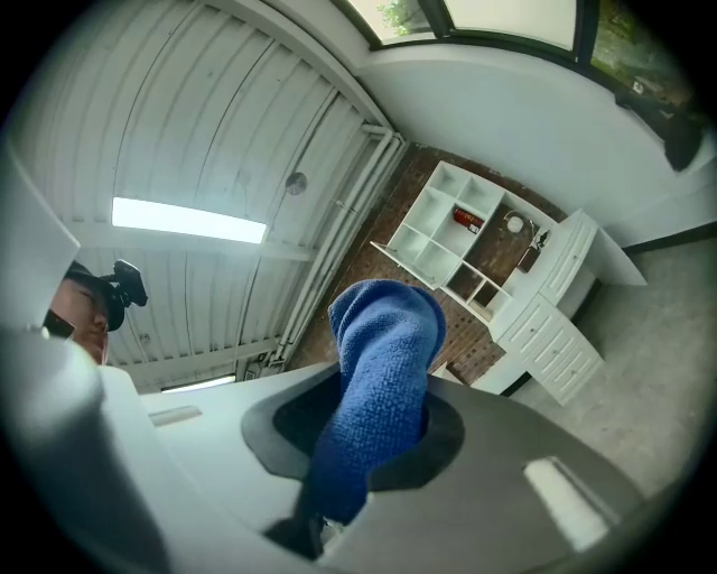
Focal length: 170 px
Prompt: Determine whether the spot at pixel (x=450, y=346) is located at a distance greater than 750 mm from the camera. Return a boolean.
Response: true

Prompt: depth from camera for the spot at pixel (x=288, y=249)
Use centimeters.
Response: roughly 199.1 cm

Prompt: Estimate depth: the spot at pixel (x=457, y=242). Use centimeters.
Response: roughly 150.7 cm

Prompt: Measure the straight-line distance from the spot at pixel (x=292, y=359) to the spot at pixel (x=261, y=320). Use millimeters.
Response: roughly 1151 mm

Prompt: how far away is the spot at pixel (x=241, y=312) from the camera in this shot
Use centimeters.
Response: roughly 213.1 cm

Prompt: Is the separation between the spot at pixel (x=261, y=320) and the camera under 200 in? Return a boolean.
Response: true

